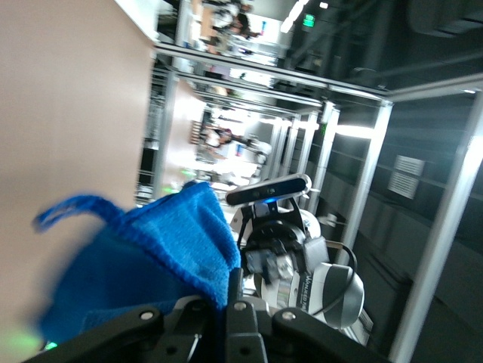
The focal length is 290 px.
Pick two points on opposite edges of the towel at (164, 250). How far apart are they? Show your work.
Physical span ≈ 12.5 cm
Endpoints: (67, 269), (232, 237)
Span in pixels = √((232 - 67)² + (269 - 237)²) = 168 px
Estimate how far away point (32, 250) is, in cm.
66.6
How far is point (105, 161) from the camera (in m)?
1.002
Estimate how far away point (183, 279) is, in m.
0.158
